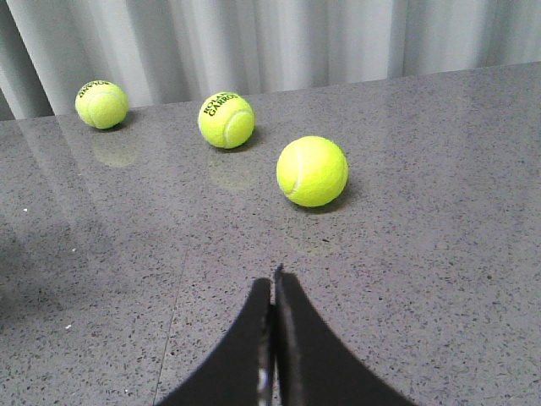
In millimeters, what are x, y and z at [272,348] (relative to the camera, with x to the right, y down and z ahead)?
(1, 32, 85)

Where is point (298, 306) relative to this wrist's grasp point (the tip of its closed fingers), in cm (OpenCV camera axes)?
(0.4, -0.7, -2.3)

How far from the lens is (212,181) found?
0.459m

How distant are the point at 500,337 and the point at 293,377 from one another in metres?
0.254

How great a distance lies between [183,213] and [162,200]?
0.122 ft

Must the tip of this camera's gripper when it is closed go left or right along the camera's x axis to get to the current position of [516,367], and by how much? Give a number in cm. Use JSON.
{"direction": "right", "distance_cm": 14.7}

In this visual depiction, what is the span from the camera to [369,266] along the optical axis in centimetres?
33.1

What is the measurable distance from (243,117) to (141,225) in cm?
17.4

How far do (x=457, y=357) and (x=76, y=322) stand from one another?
26.9 cm

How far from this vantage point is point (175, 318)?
0.310 m

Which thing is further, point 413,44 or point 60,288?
point 413,44

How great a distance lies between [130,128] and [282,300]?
54.9 cm

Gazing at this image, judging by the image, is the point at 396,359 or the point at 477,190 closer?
the point at 396,359

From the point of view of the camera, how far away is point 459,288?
0.306 meters

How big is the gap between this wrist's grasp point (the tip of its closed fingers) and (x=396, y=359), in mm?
183

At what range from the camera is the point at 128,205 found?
43.8 centimetres

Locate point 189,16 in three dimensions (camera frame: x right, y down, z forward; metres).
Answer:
(-0.114, -0.258, 0.613)

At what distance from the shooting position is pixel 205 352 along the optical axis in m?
0.284

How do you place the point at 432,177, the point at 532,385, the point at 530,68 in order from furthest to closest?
the point at 530,68
the point at 432,177
the point at 532,385

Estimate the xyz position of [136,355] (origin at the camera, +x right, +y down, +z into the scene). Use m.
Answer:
(-0.090, 0.112, 0.288)

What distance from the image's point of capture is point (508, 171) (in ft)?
1.365

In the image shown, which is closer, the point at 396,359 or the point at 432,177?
the point at 396,359

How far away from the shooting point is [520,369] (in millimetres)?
252

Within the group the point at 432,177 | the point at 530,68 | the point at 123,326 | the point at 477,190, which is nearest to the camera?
the point at 123,326

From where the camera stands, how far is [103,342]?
0.300 metres

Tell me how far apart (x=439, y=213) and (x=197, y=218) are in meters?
0.224

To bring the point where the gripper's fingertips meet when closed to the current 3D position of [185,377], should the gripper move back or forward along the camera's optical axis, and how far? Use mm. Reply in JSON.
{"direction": "forward", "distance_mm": 154}
